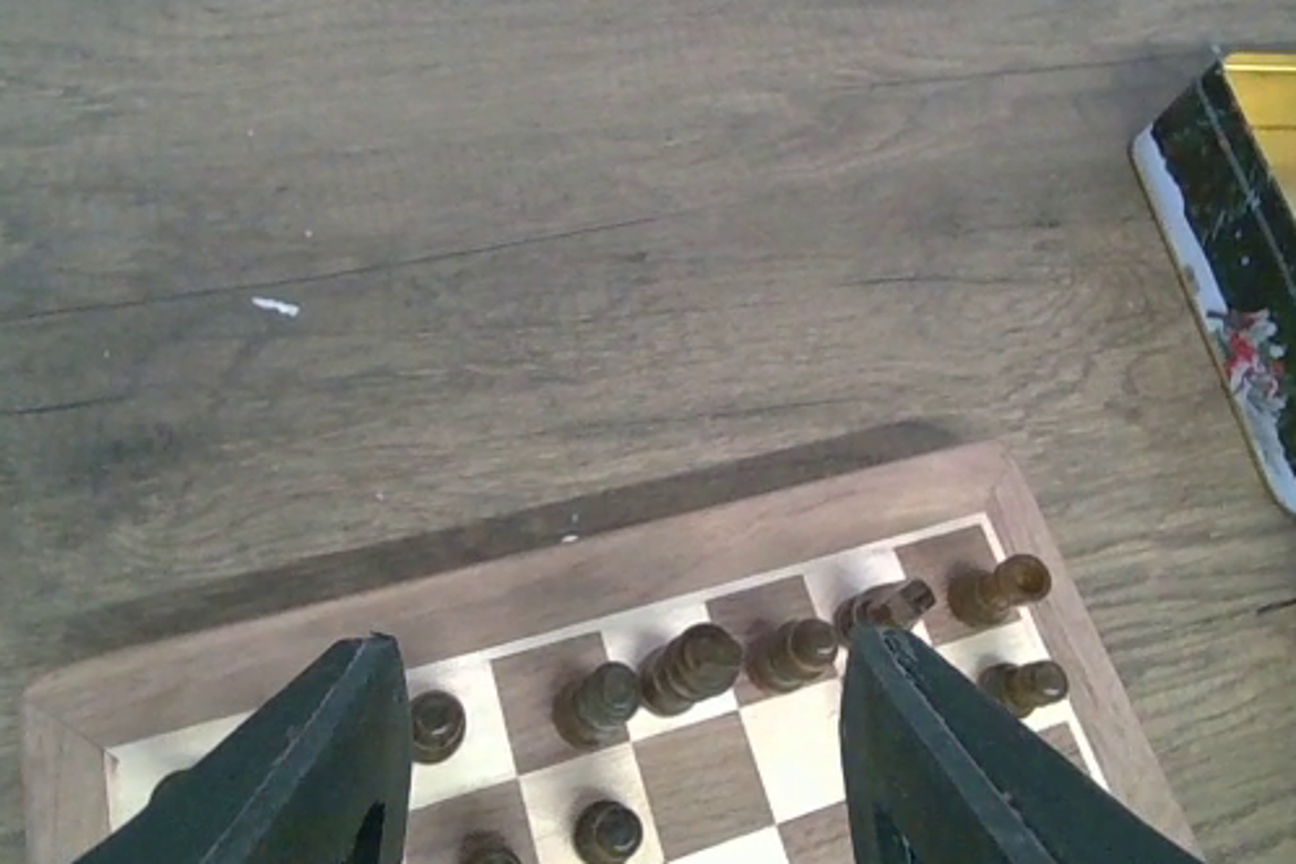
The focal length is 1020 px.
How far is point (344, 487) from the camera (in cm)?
30.8
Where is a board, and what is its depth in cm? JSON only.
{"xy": [729, 784], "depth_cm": 26.5}
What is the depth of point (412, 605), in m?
0.272
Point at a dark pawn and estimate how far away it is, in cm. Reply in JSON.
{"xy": [607, 834], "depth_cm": 24.2}
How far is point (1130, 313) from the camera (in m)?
0.389
